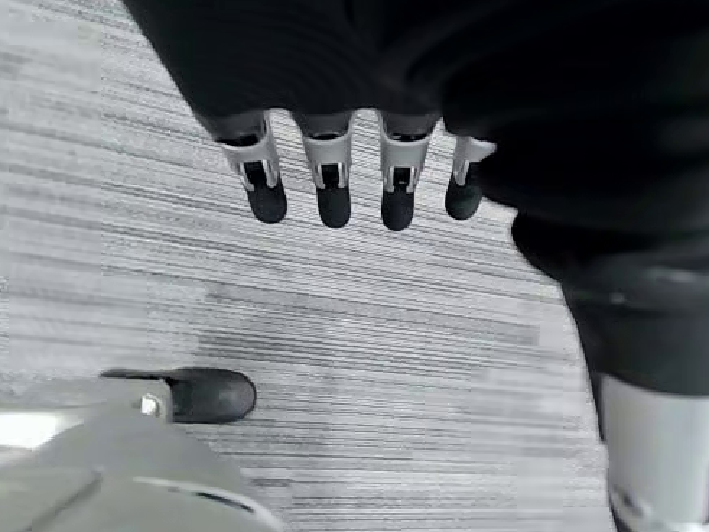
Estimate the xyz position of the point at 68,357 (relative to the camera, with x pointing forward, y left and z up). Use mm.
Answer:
(545, 328, -107)

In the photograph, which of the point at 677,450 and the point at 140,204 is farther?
the point at 140,204

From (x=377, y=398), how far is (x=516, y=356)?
0.245 metres

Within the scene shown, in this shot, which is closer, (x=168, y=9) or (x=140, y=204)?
(x=168, y=9)

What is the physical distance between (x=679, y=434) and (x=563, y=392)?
76.1 centimetres

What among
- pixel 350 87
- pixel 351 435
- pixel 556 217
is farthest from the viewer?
pixel 351 435

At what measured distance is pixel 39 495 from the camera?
13.7cm

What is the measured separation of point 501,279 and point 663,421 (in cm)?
69.7

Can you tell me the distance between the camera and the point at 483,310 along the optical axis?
70.8cm

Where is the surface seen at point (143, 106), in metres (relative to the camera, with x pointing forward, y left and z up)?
(0.607, 0.267, 0.203)

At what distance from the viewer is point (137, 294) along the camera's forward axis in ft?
1.880

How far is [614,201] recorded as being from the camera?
5.0 cm

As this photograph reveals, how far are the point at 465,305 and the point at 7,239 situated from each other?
59.7 centimetres

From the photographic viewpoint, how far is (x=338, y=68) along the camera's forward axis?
0.082 metres

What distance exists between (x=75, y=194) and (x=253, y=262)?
8.57 inches

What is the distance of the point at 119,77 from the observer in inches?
23.79

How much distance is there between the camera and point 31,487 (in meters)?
0.142

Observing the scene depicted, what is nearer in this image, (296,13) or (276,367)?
(296,13)

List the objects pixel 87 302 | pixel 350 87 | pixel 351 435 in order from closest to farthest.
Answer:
1. pixel 350 87
2. pixel 87 302
3. pixel 351 435

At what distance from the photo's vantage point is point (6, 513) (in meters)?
0.128

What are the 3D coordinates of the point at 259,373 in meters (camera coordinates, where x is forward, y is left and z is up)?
(0.598, 0.124, -0.142)

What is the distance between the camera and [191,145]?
61.7 cm

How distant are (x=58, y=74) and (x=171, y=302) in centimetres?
30.8
